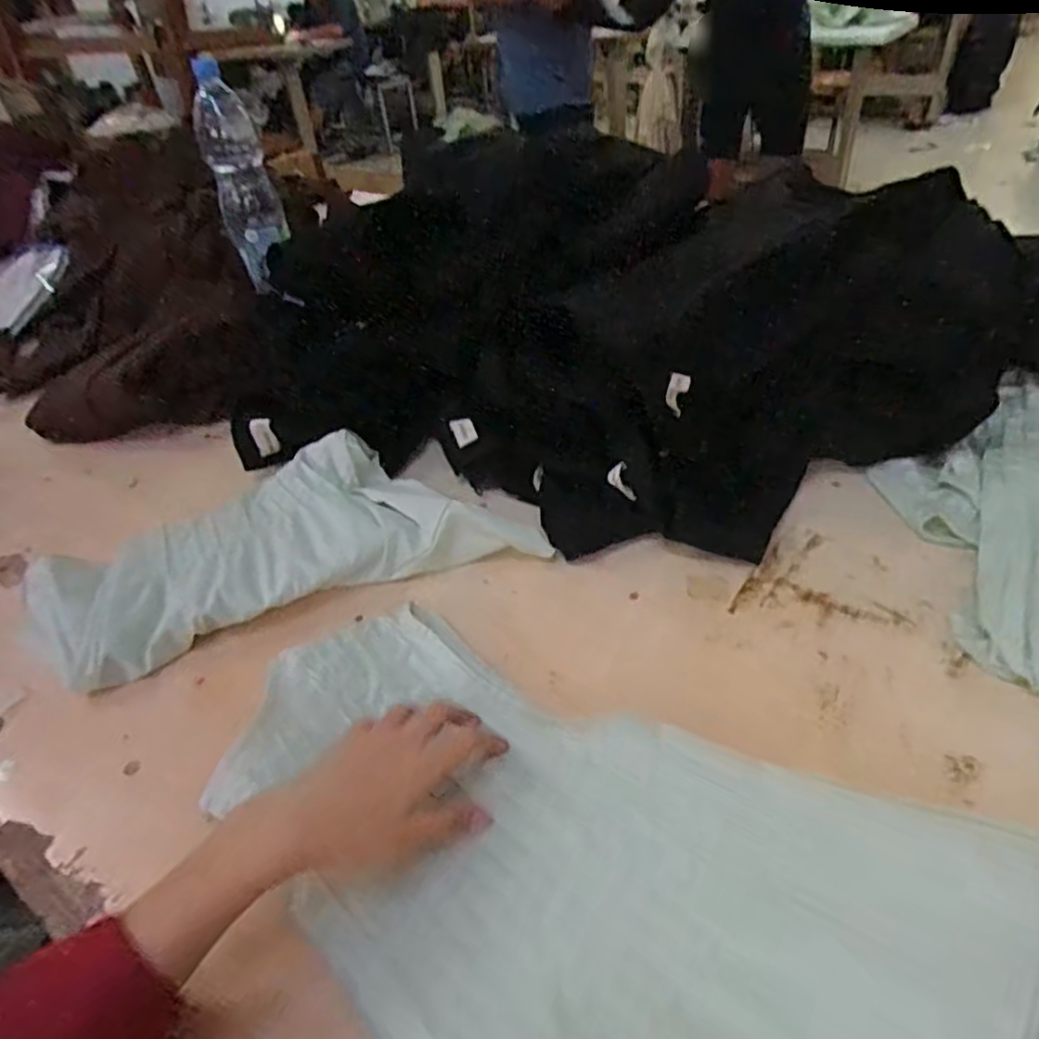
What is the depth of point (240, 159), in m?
0.977
